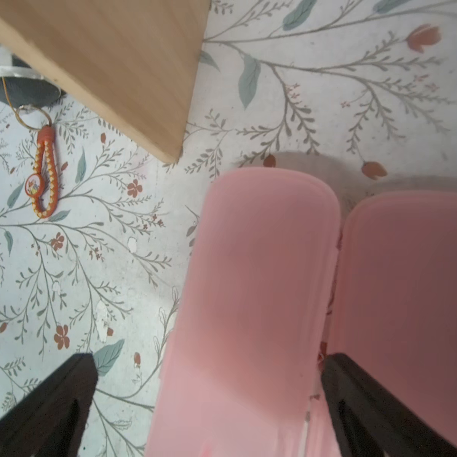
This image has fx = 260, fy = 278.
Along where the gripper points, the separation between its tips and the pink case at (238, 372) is 34 millimeters.
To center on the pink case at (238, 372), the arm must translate right.
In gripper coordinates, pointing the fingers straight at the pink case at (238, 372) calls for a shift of 16 millimeters right and 49 millimeters down.
